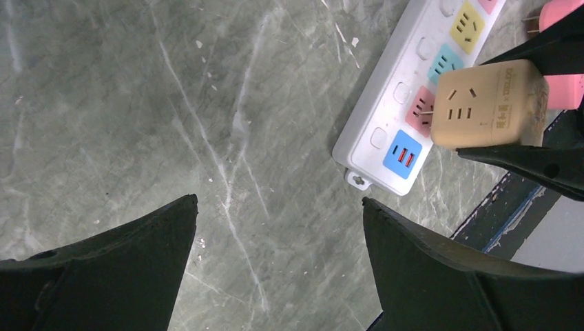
- Distance, please: fingertips to the power strip. Use a full sentence.
- The straight-line distance between the gripper tips and the power strip is 21.3 centimetres.
- Distance, please: fingertips to the pink adapter. Use a full sentence.
- The straight-line distance between the gripper tips and the pink adapter is 39.3 centimetres.
- Distance, please: fingertips to the plug at (492, 96). Use a full sentence.
- The straight-line distance between the gripper tips and the plug at (492, 96) is 15.8 centimetres.
